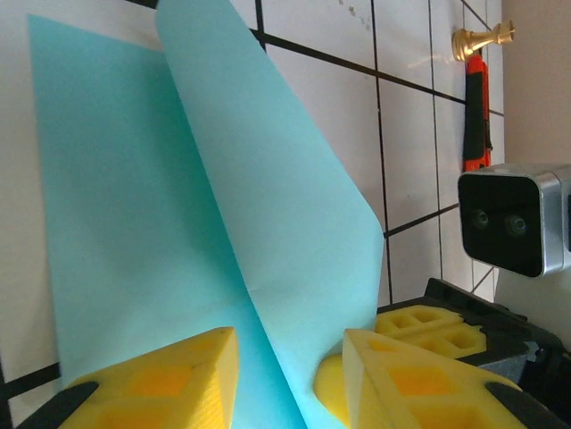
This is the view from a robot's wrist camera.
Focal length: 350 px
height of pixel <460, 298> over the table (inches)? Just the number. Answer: 2.1
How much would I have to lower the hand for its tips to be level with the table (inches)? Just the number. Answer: 1.6
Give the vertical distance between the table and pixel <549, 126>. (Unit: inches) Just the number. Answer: 2.0
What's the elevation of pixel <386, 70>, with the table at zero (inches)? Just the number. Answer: 0.0
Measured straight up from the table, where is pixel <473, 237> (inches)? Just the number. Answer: 2.4
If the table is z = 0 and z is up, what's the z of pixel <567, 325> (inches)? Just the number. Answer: 3.7
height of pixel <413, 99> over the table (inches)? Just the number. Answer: 0.0
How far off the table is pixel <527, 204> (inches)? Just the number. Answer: 3.3
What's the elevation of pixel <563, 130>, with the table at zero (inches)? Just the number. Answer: 2.6
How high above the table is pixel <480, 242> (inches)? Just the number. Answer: 2.5
